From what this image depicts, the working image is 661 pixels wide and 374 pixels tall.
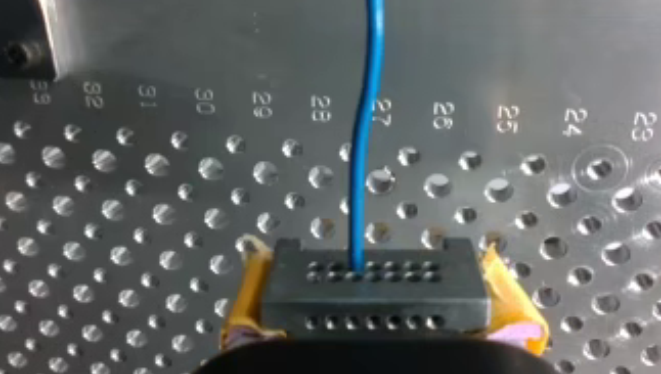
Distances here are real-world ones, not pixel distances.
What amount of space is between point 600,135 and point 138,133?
154 millimetres

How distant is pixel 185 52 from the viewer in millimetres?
204

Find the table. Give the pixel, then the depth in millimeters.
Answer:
[643,262], 201 millimeters

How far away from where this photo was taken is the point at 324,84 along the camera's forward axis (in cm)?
19.8

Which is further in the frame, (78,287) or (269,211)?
(78,287)

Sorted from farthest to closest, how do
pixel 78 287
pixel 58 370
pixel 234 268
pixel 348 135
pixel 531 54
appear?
1. pixel 58 370
2. pixel 78 287
3. pixel 234 268
4. pixel 348 135
5. pixel 531 54

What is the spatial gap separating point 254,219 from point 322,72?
2.42 inches

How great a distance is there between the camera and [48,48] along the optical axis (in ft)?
0.681

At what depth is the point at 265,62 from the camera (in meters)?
0.199

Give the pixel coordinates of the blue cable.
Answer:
[367, 129]

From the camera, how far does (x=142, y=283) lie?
0.249 m

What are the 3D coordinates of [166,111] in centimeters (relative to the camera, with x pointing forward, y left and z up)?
(21.4, 5.6, 2.6)

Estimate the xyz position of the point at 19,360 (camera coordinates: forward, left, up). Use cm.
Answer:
(28.2, 13.8, -7.7)

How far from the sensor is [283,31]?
0.194m

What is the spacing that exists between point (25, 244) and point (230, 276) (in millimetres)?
84

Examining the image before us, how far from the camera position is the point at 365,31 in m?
0.188

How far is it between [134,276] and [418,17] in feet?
0.492

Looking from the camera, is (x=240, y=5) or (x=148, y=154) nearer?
(x=240, y=5)

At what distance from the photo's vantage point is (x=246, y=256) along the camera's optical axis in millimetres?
232
